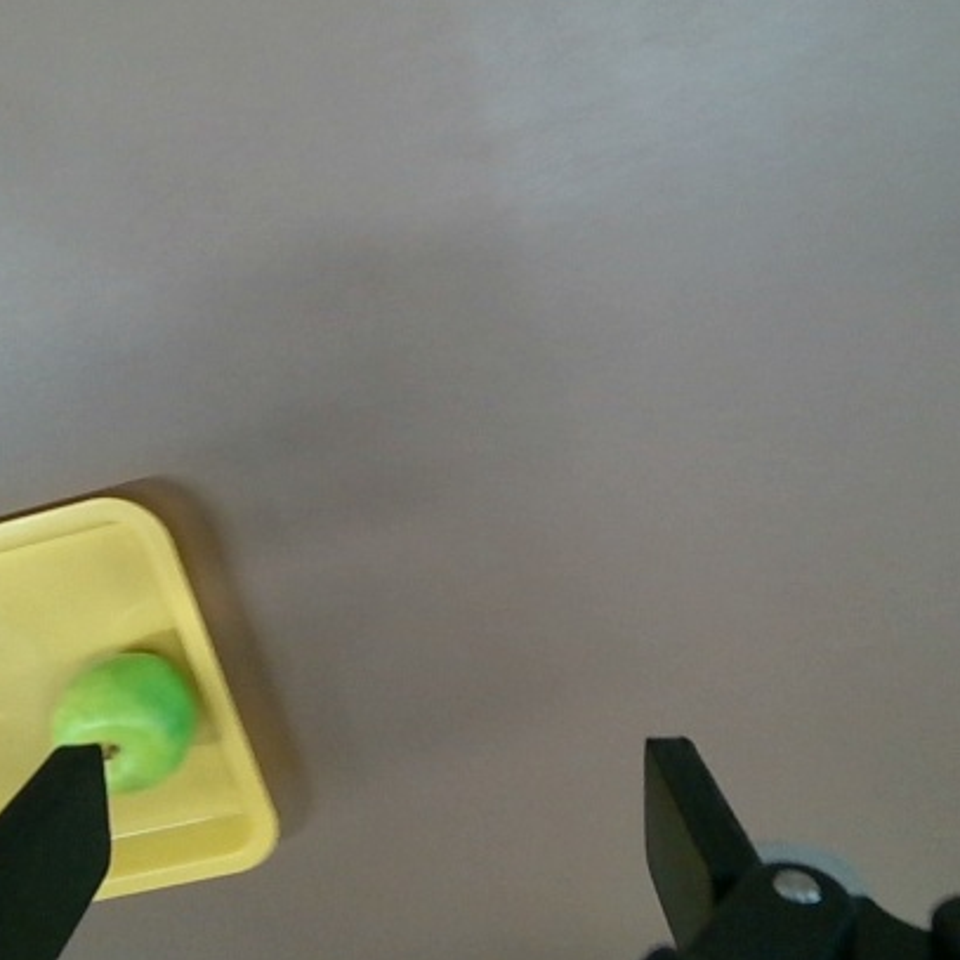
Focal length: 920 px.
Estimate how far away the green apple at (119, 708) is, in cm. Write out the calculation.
True span: about 7.9 cm
Opposite edges: (82, 674), (179, 763)
Apparent span = sqrt((179 - 82)^2 + (763 - 674)^2) = 132 px
Distance from the camera = focal length * true span / apparent span = 920 * 7.9 / 132 = 55.1 cm
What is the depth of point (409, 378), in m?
0.529
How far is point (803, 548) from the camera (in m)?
0.543
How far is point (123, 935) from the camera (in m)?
0.656
